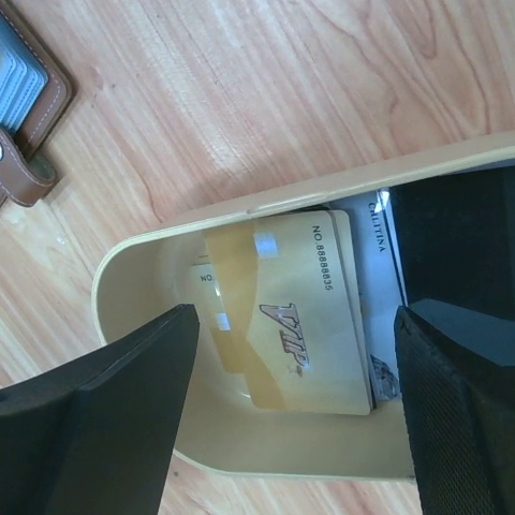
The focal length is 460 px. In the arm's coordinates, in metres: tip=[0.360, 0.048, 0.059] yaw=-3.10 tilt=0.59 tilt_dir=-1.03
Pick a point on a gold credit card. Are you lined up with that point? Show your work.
Gold credit card: at (274, 254)
Going straight down, the gripper lands at: (313, 285)
Gap right in the image ~ -0.016 m
Gap up in the image ~ 0.011 m
Image right, in the arm's axes = (cos(yaw), sin(yaw)) = (cos(-3.10), sin(-3.10)) = (-0.999, -0.042)
Image up, in the arm's axes = (-sin(yaw), cos(yaw)) = (0.042, -0.999)
Move = gap right * image right + gap up * image up = -0.016 * (-0.999, -0.042) + 0.011 * (0.042, -0.999) = (0.016, -0.010) m
New position = tip + move = (0.360, 0.048) + (0.016, -0.010) = (0.376, 0.038) m
Length of the move = sqrt(0.016**2 + (-0.010)**2) = 0.019 m
Lined up (within 0.02 m)? 0.019 < 0.02, so yes
